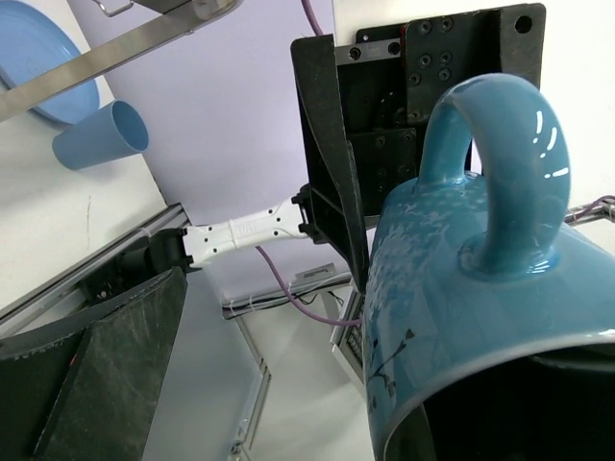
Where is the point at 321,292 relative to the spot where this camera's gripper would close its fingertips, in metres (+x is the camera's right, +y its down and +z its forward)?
(0.045, 0.133, 0.805)

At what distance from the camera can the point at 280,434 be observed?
1284 millimetres

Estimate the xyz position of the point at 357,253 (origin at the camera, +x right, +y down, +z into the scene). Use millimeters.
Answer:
(22, 8, 158)

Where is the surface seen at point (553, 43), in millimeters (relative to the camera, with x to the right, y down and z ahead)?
(527, -402, 790)

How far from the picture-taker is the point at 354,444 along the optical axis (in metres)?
1.289

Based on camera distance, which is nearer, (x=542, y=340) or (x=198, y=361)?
(x=542, y=340)

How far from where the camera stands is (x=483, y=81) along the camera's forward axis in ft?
0.258

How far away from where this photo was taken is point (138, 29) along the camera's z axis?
0.322 metres

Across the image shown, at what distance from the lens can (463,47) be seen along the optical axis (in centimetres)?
18.2

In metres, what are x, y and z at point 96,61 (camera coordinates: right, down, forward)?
(-0.190, -0.156, 0.338)

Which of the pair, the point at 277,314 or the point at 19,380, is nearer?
the point at 19,380

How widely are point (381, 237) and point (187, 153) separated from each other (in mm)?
819

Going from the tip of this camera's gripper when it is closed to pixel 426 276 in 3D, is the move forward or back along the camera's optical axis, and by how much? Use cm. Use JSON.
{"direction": "back", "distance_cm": 5.3}

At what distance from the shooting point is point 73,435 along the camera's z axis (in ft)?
0.262

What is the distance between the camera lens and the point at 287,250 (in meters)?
0.963

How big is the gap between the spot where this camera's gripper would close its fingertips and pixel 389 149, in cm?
10.0

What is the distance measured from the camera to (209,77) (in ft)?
2.648

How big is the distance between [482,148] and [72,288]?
0.619 metres

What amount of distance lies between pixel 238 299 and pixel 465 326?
0.949m

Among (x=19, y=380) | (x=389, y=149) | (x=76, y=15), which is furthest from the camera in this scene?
(x=76, y=15)

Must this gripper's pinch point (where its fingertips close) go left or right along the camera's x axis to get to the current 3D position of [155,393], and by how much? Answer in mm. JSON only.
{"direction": "left", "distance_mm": 43}

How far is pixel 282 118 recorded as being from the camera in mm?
827

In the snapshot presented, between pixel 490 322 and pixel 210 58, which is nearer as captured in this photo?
pixel 490 322

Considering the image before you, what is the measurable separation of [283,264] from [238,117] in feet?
1.244

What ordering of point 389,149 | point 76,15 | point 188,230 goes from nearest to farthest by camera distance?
1. point 389,149
2. point 188,230
3. point 76,15

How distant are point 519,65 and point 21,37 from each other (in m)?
0.726

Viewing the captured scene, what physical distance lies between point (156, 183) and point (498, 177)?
92.8 centimetres
